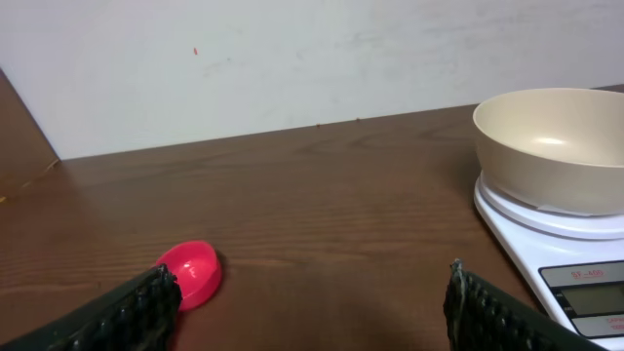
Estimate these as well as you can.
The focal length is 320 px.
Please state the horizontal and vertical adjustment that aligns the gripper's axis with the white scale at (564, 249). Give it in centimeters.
Right 20.9 centimeters; down 9.8 centimeters
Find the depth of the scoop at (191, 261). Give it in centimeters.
About 30.8 centimeters
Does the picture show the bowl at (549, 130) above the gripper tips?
Yes
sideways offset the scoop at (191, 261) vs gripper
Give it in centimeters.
Left 12.0 centimeters
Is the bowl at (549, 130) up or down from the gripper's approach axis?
Down
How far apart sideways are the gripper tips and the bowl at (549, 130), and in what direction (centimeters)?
Right 26.3 centimeters
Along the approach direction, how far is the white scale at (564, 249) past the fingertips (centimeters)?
About 13.9 centimeters
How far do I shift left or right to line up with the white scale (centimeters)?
Right 20.9 centimeters
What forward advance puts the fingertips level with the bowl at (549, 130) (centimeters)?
About 26.8 centimeters
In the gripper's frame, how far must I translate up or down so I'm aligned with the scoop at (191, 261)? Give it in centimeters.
Down 13.9 centimeters
